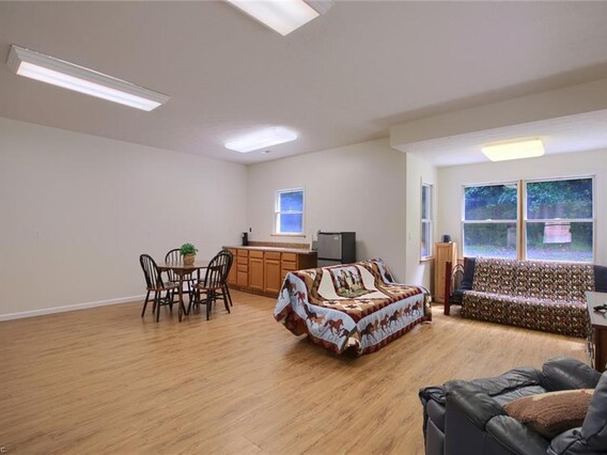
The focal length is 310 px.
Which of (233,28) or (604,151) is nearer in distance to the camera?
(233,28)

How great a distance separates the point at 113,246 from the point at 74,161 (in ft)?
4.83

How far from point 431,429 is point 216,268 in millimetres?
3602

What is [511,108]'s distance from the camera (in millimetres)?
3430

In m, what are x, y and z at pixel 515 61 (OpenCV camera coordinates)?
(1.84, -1.44, 2.66)

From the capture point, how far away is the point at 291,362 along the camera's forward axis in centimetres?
306

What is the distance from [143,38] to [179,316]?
11.3 ft

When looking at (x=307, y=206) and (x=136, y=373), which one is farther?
(x=307, y=206)

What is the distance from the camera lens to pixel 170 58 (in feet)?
9.16

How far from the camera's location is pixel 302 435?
1.98m

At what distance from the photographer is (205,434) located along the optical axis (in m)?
2.00

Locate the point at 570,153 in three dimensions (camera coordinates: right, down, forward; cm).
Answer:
(400, -111, 461)

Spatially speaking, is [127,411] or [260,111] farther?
[260,111]

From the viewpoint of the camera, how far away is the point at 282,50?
103 inches

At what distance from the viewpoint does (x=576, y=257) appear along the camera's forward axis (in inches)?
180

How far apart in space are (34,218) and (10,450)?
12.8 feet

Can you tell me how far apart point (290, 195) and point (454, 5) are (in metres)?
4.87

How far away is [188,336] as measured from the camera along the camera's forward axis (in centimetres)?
374

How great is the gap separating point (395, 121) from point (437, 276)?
295 centimetres

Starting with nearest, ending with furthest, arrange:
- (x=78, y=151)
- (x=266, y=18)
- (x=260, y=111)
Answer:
1. (x=266, y=18)
2. (x=260, y=111)
3. (x=78, y=151)

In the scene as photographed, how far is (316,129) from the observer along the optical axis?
469cm

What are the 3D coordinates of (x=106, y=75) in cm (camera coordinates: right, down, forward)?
(-192, -149, 311)

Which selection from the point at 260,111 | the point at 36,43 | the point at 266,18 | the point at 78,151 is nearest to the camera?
the point at 266,18
